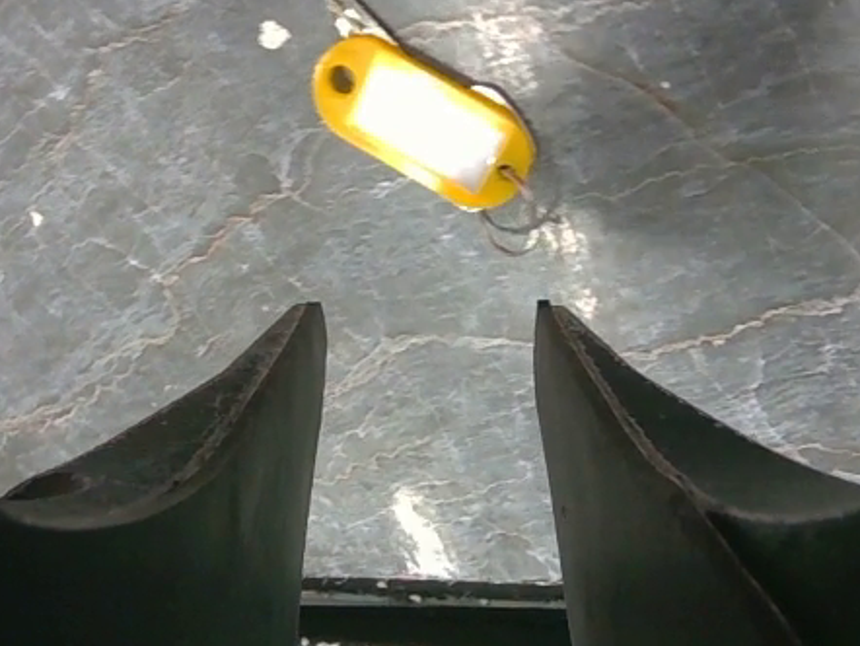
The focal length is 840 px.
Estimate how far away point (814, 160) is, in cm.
15.0
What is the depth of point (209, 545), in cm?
7.2
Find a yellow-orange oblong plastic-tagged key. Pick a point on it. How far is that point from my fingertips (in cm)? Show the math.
Where the fingertips would meet: pixel (428, 327), depth ≈ 14.9 cm
Yellow-orange oblong plastic-tagged key: pixel (446, 137), depth ≈ 16.8 cm
Forward = object depth - fingertip depth = 16.8 - 14.9 = 1.9 cm
Right of the fingertips ≈ 0.3 cm
Down from the fingertips ≈ -3.6 cm
Distance = √(forward² + right² + down²) = √(1.9² + 0.3² + (-3.6)²) = 4.1 cm
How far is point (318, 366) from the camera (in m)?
0.136
